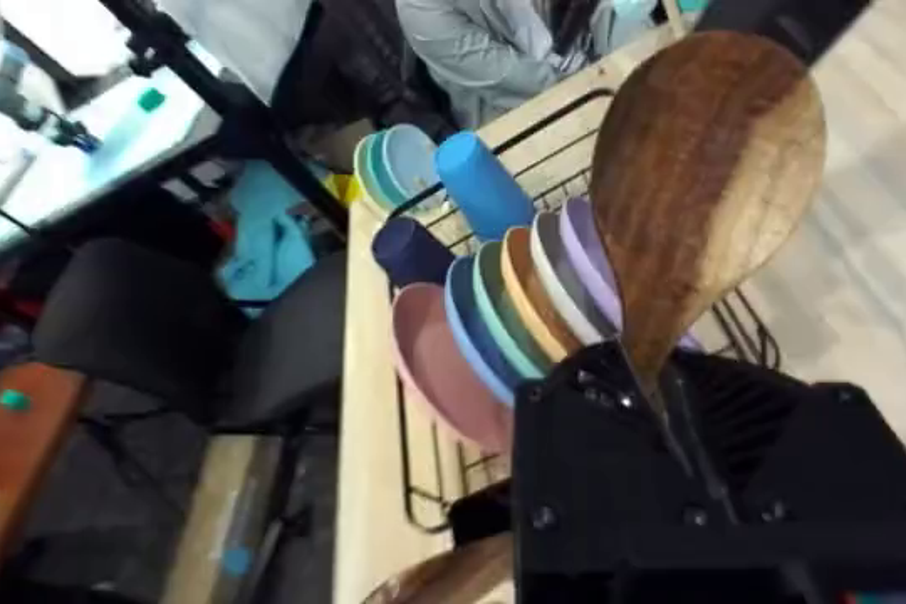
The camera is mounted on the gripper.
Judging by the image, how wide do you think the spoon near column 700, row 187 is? About 80 mm
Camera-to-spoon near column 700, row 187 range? About 177 mm
